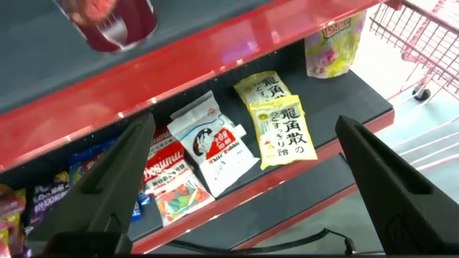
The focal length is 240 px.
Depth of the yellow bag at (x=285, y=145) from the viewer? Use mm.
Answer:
562
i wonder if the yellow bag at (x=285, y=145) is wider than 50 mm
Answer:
yes
